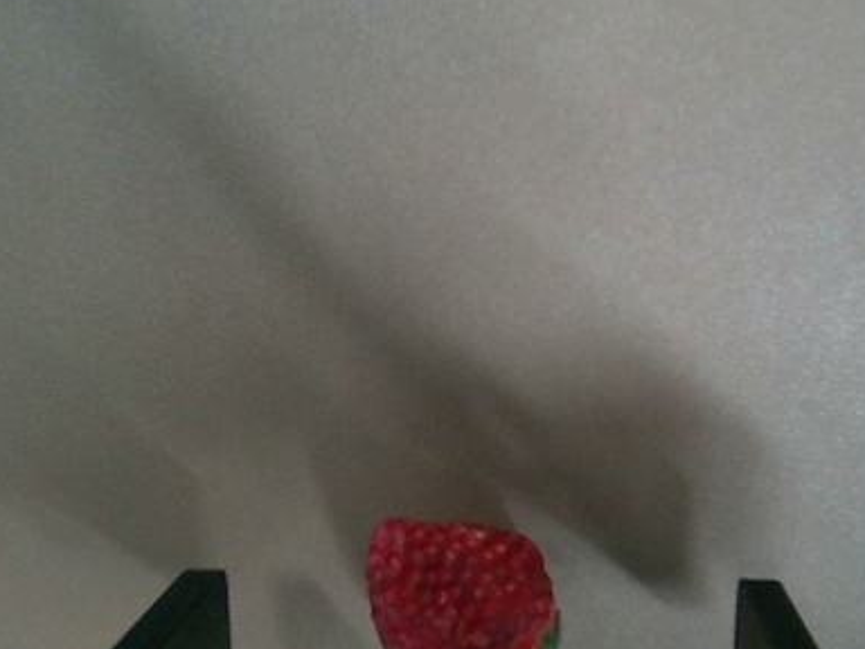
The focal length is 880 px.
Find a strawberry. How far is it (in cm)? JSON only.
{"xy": [465, 605], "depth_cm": 14.2}
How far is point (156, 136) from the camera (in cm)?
14.5
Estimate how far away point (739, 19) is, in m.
0.139
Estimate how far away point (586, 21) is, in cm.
14.0
